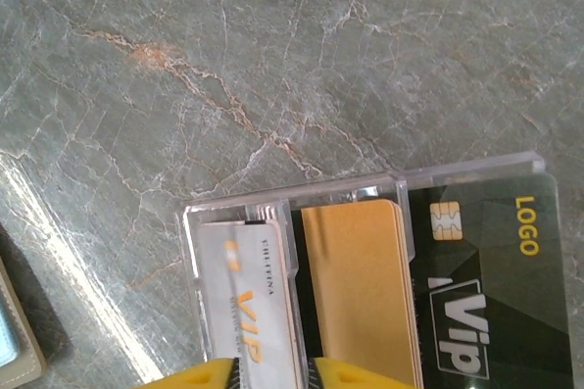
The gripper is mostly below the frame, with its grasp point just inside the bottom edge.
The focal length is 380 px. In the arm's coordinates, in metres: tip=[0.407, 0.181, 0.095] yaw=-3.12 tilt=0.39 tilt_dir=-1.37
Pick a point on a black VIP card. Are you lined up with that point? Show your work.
Black VIP card: pixel (486, 294)
Where the gripper would land: (282, 335)
Error right in the image ≈ 0.058 m
Error up in the image ≈ 0.016 m
Image right, in the arm's axes = (cos(yaw), sin(yaw)) = (cos(-3.12), sin(-3.12)) = (-1.000, -0.022)
Image up, in the arm's axes = (-sin(yaw), cos(yaw)) = (0.022, -1.000)
Move = error right × image right + error up × image up = 0.058 × (-1.000, -0.022) + 0.016 × (0.022, -1.000) = (-0.058, -0.017) m
Goal = tip + move = (0.407, 0.181) + (-0.058, -0.017) = (0.349, 0.164) m
Distance to move = √((-0.058)² + (-0.017)²) = 0.060 m
Lined up (within 0.02 m)? 0.060 ≥ 0.02, so no
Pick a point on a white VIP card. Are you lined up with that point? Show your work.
White VIP card: pixel (251, 314)
Where the gripper would land: (282, 335)
Error right in the image ≈ -0.012 m
Error up in the image ≈ 0.003 m
Image right, in the arm's axes = (cos(yaw), sin(yaw)) = (cos(-3.12), sin(-3.12)) = (-1.000, -0.022)
Image up, in the arm's axes = (-sin(yaw), cos(yaw)) = (0.022, -1.000)
Move = error right × image right + error up × image up = -0.012 × (-1.000, -0.022) + 0.003 × (0.022, -1.000) = (0.012, -0.003) m
Goal = tip + move = (0.407, 0.181) + (0.012, -0.003) = (0.419, 0.178) m
Distance to move = √(0.012² + (-0.003)²) = 0.012 m
Lined up (within 0.02 m)? 0.012 < 0.02, so yes
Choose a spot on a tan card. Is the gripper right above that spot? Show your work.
Tan card: pixel (359, 284)
Where the gripper would land: (282, 335)
Error right in the image ≈ 0.023 m
Error up in the image ≈ 0.017 m
Image right, in the arm's axes = (cos(yaw), sin(yaw)) = (cos(-3.12), sin(-3.12)) = (-1.000, -0.022)
Image up, in the arm's axes = (-sin(yaw), cos(yaw)) = (0.022, -1.000)
Move = error right × image right + error up × image up = 0.023 × (-1.000, -0.022) + 0.017 × (0.022, -1.000) = (-0.023, -0.018) m
Goal = tip + move = (0.407, 0.181) + (-0.023, -0.018) = (0.384, 0.163) m
Distance to move = √((-0.023)² + (-0.018)²) = 0.029 m
Lined up (within 0.02 m)? 0.029 ≥ 0.02, so no
